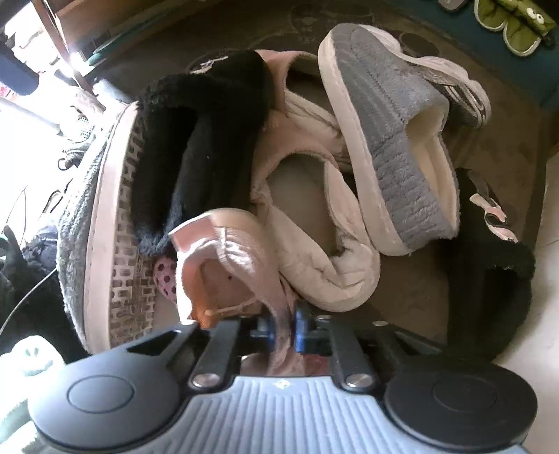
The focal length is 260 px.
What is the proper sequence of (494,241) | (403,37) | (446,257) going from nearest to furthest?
1. (494,241)
2. (446,257)
3. (403,37)

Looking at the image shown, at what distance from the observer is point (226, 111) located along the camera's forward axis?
0.159m

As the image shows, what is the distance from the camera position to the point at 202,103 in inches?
5.92

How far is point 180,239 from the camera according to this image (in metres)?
0.105

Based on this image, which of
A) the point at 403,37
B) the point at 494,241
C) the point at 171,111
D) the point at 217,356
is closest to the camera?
the point at 217,356

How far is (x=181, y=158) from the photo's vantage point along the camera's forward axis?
0.171 m

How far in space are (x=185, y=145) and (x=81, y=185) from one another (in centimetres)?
9.5

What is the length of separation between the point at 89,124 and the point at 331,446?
13.91 inches

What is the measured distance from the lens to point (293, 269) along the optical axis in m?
0.201

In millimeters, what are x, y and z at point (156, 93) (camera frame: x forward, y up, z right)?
(139, 98, -84)

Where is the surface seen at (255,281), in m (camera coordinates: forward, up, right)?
(0.109, -0.017, -0.012)

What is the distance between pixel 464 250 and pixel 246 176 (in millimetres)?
210

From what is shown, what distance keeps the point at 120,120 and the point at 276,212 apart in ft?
0.510

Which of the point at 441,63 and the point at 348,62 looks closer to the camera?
the point at 348,62

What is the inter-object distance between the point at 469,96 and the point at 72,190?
44.6 centimetres

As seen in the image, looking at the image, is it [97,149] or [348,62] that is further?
[348,62]

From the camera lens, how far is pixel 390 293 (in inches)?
9.79

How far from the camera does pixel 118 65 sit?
0.383 metres

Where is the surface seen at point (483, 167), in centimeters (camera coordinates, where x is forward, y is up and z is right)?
(30.6, 11.4, 31.1)

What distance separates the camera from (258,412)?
4.6 centimetres

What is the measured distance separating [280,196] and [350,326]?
163mm

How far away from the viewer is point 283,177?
9.16 inches

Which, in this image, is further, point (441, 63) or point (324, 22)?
point (324, 22)
